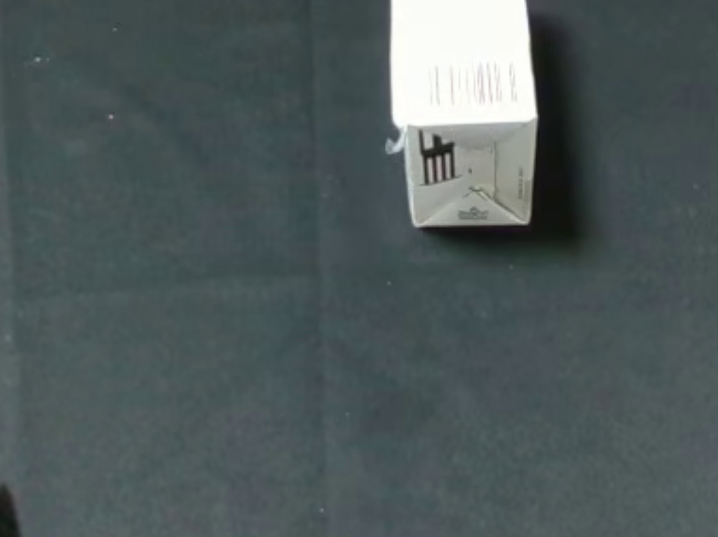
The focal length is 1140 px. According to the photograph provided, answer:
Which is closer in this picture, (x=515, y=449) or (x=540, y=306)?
(x=515, y=449)

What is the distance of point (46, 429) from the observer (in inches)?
14.34

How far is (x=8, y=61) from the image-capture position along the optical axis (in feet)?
1.432

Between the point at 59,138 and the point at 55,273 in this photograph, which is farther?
the point at 59,138

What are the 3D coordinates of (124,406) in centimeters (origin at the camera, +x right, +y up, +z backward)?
(-7.3, -4.3, -36.7)

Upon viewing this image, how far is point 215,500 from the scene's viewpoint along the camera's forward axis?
35.1 cm

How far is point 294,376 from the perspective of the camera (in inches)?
14.56

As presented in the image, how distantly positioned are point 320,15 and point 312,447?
177mm

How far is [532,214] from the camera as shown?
0.396 metres

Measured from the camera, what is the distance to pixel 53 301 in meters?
0.386

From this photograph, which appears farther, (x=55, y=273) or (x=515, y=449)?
(x=55, y=273)

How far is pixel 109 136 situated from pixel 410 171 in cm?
12.1

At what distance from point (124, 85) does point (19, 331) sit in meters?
0.103

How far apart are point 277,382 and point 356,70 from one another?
0.130 metres

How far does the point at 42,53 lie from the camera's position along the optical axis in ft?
1.437

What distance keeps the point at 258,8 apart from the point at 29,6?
86 millimetres

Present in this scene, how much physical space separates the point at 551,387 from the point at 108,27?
8.60 inches

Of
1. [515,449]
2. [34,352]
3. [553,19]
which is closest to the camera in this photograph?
[515,449]

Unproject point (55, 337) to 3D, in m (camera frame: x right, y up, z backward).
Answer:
(-0.098, -0.022, -0.380)

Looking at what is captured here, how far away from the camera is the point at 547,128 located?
1.361 feet

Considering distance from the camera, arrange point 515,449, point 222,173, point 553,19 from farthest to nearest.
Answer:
1. point 553,19
2. point 222,173
3. point 515,449

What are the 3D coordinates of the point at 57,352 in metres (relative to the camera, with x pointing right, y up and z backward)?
(-0.096, -0.027, -0.377)

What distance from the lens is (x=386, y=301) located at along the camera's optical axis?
0.382 m
